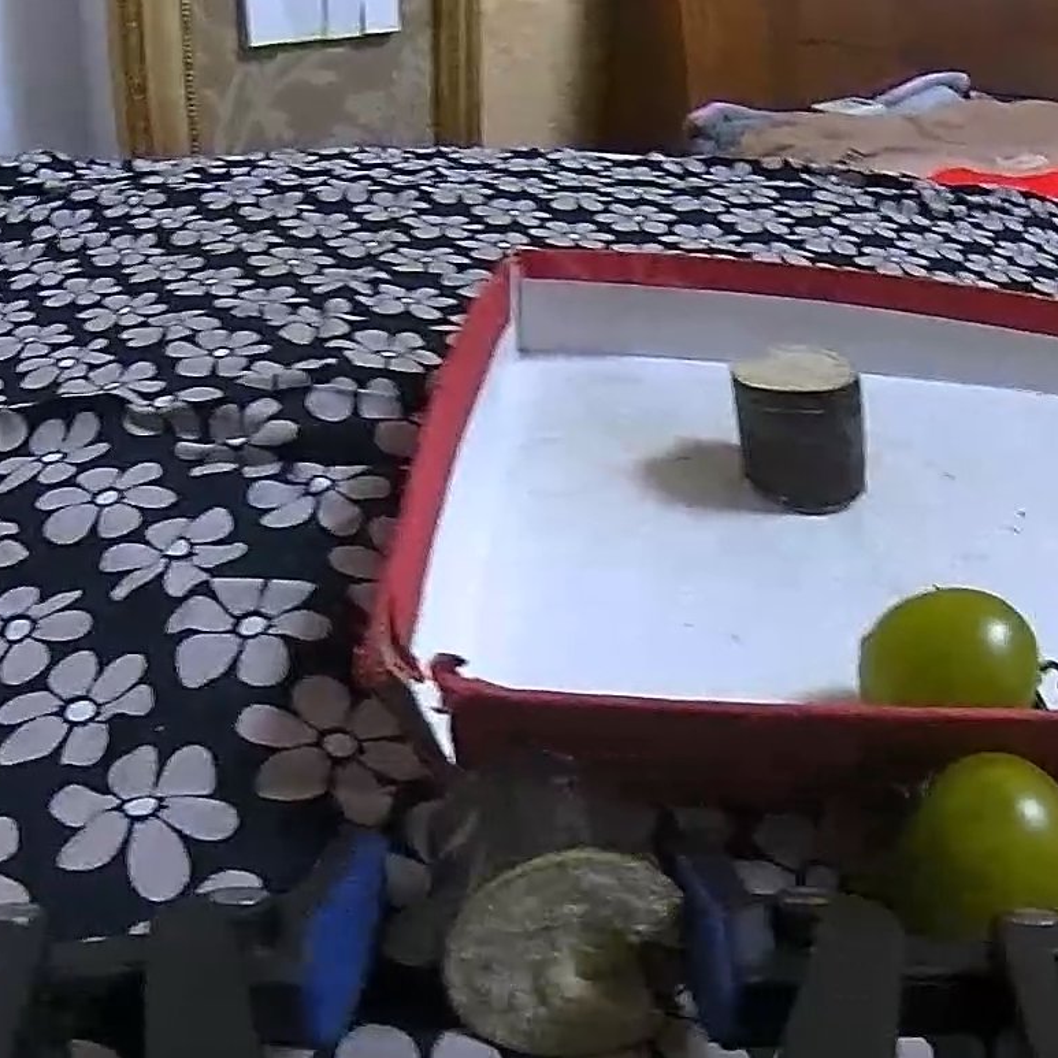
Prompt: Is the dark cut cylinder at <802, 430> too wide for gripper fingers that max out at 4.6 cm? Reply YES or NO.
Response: NO

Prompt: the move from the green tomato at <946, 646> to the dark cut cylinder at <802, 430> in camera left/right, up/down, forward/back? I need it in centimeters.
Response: left 0.7 cm / up 5.1 cm / forward 7.2 cm

